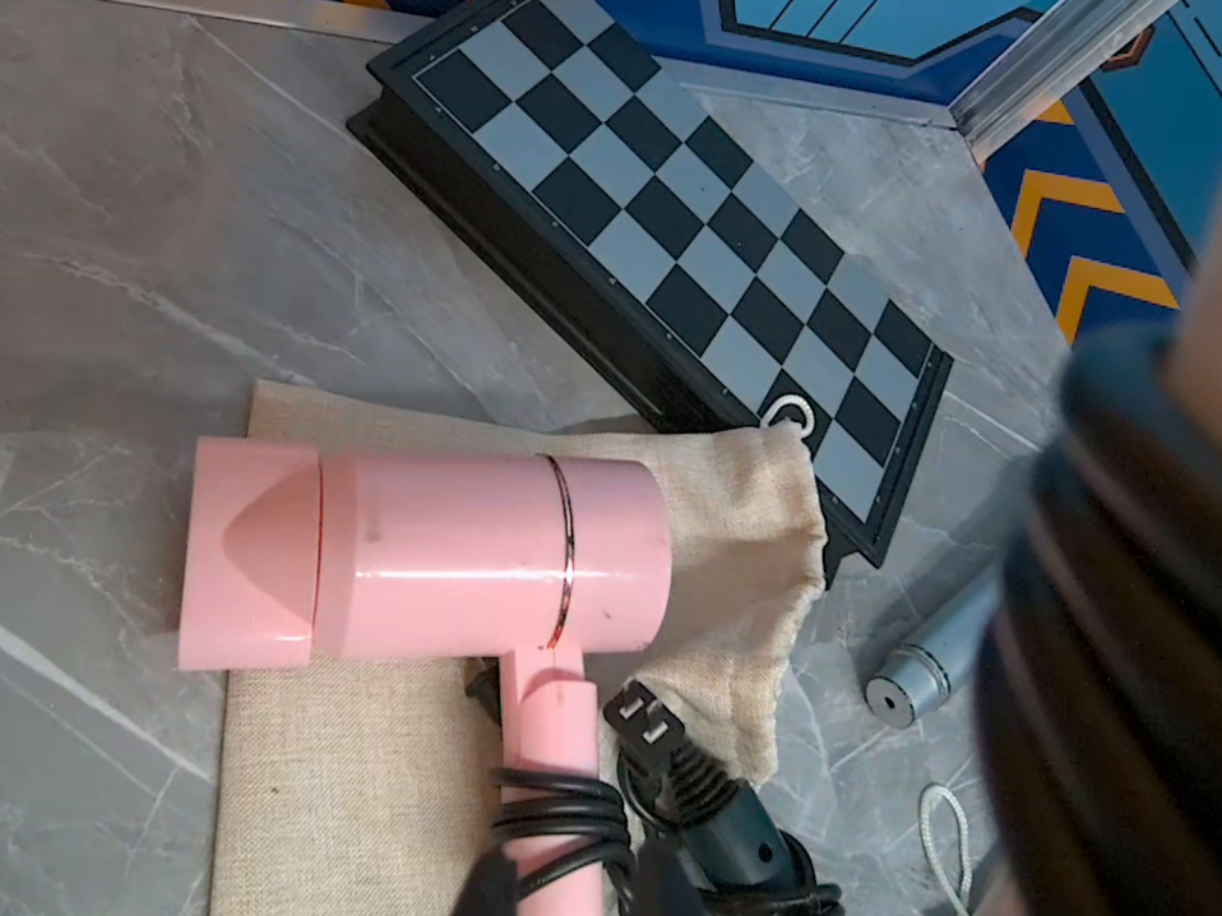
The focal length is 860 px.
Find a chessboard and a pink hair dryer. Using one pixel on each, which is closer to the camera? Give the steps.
Chessboard: pixel (527, 120), depth: about 41.1 cm
Pink hair dryer: pixel (383, 556), depth: about 26.2 cm
Compare the depths: 26.2 < 41.1
Closer to the camera: pink hair dryer
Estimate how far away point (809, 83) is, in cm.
67.1
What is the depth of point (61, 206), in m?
0.33
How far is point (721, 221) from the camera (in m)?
0.45
